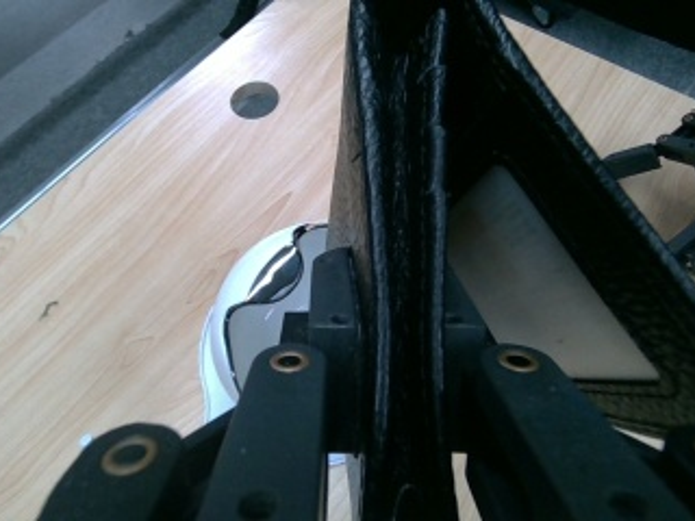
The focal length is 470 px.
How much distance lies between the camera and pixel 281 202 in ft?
1.374

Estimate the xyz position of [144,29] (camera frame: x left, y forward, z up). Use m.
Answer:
(0.585, 1.328, 0.667)

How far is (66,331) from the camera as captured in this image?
0.372m

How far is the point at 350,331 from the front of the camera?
0.080m

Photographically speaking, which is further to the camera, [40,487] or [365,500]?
[40,487]

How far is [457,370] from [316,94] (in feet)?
1.429

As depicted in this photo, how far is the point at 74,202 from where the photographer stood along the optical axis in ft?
1.387

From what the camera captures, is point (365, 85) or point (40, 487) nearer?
point (365, 85)

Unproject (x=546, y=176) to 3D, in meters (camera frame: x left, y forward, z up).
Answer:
(-0.038, 0.093, 0.016)

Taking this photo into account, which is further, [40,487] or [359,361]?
[40,487]

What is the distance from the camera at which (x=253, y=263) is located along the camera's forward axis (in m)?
0.269

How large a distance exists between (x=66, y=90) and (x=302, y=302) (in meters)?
1.322

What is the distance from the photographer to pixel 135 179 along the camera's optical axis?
0.432 metres

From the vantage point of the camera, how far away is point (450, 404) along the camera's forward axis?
79 millimetres

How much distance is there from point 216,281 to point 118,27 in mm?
1299

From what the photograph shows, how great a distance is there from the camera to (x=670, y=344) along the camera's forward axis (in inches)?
3.68

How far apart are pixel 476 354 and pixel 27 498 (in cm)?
37.9
